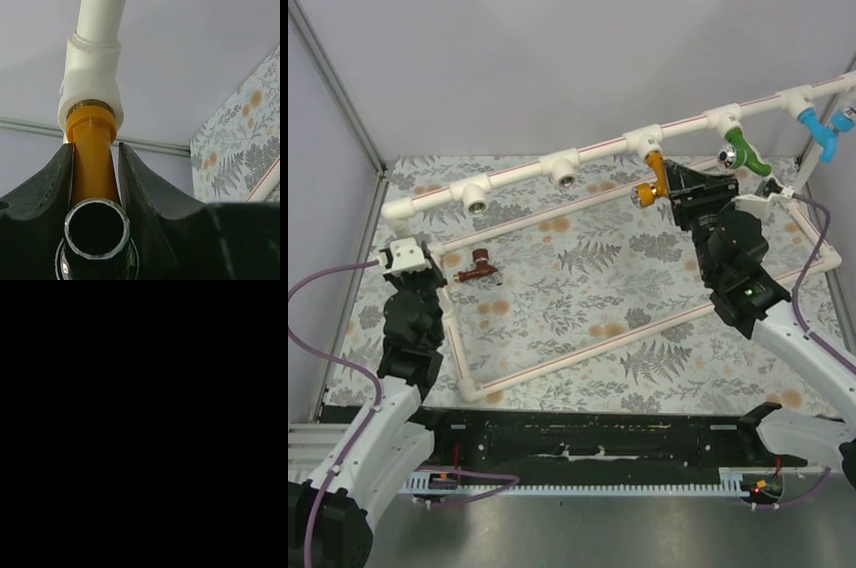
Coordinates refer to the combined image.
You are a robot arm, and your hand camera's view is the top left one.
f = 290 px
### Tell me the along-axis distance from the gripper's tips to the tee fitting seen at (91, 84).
3.5 cm

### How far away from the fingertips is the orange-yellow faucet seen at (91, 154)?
2.4 cm

